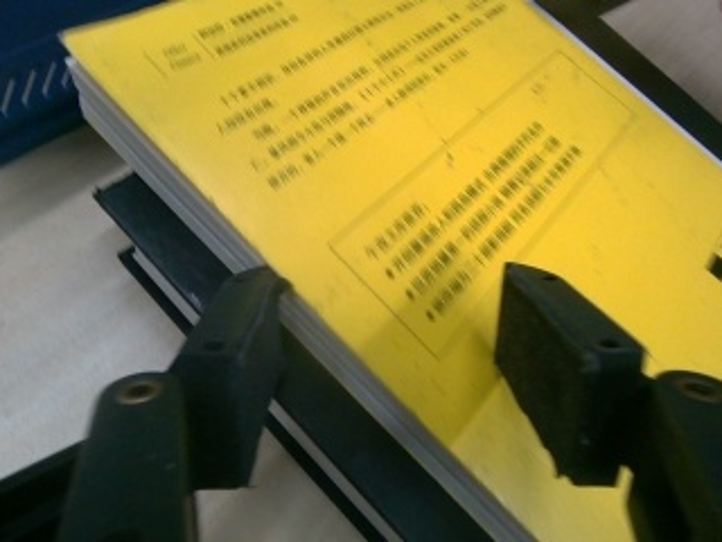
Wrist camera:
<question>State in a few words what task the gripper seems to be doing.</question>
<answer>Reaching to grasp a book</answer>
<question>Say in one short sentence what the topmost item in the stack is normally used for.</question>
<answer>It is normally used for reading printed information.</answer>
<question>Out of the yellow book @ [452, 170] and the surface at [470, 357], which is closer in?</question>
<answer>the surface at [470, 357]</answer>
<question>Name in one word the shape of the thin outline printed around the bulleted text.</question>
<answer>Rectangle</answer>
